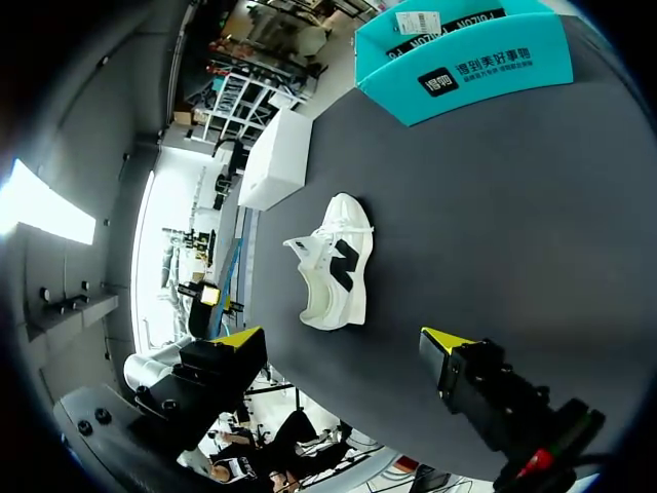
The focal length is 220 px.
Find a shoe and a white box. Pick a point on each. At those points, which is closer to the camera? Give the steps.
Shoe: pixel (334, 256), depth ≈ 40.6 cm
White box: pixel (274, 174), depth ≈ 62.0 cm
Comparison: 40.6 < 62.0
Closer: shoe
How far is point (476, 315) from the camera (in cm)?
26.2
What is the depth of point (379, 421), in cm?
35.2
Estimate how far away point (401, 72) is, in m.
0.245
